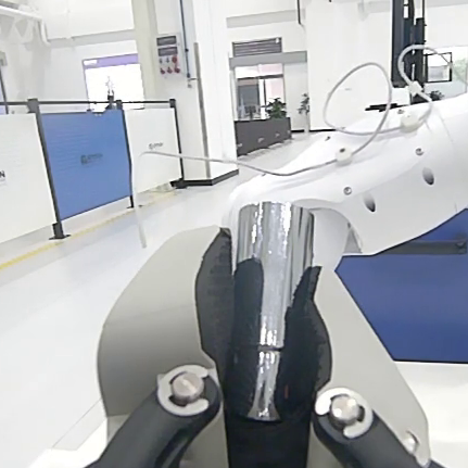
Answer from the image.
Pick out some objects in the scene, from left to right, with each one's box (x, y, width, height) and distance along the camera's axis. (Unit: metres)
1. blue barrier panel: [41, 107, 90, 111], 5.041 m
2. white barrier panel: [125, 105, 57, 88], 6.130 m

